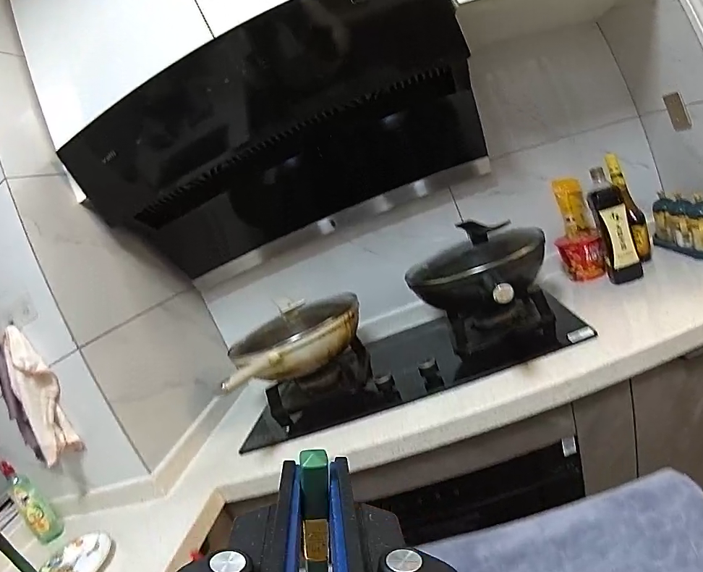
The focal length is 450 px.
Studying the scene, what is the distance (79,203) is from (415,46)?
81.8cm

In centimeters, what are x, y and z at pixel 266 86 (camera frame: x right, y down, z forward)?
(-16.1, -41.0, 83.6)

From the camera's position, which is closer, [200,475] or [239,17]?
[239,17]

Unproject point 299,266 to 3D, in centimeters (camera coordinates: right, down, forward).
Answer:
(-14.9, -5.8, 128.4)

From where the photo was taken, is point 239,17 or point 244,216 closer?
point 239,17

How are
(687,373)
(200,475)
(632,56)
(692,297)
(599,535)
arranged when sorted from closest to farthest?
(599,535) → (687,373) → (692,297) → (200,475) → (632,56)

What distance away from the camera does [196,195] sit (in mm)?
1048

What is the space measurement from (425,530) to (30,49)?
4.777 ft

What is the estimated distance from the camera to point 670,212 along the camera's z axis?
95.6cm

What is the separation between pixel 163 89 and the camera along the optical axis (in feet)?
2.65

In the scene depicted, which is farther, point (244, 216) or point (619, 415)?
point (244, 216)

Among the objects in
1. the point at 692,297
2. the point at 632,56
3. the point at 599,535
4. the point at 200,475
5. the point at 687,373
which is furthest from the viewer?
the point at 632,56

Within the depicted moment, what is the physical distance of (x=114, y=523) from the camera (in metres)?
0.75

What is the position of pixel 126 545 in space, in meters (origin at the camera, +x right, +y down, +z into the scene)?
(-0.414, 0.465, 0.647)

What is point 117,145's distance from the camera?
86.0 centimetres

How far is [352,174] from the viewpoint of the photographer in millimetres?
1101

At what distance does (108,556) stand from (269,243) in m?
0.87

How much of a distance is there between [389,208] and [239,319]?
1.837ft

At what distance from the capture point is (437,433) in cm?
70.0

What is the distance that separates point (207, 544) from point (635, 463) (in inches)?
32.42

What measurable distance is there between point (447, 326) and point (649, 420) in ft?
1.84

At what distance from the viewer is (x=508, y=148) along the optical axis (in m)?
1.16

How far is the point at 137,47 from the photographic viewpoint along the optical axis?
80.0cm
